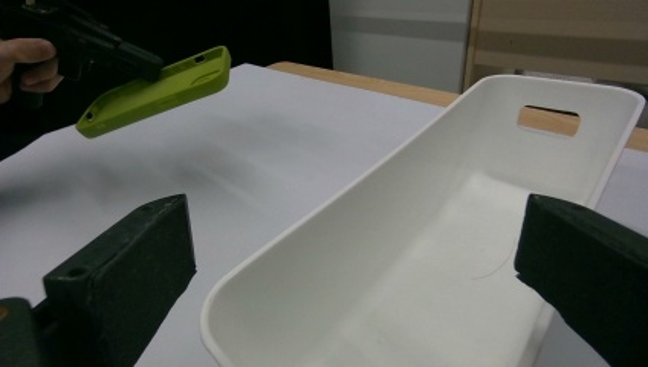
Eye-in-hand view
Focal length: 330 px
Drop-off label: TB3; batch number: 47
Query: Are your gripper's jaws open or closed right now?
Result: Your gripper is open, with its two jaws spread wide apart.
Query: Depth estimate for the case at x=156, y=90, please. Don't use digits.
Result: three hundred twenty-one millimetres
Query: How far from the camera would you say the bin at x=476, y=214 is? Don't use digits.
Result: two hundred sixty-nine millimetres
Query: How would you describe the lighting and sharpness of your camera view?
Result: Dim indoor light, slightly soft focus
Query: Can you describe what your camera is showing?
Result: Between two dark gripper jaws is an empty-looking white plastic bin on a white-covered table, while at the upper left a hand is near a black device with a green phone-case-like object at its end.
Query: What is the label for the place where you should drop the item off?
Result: TB3
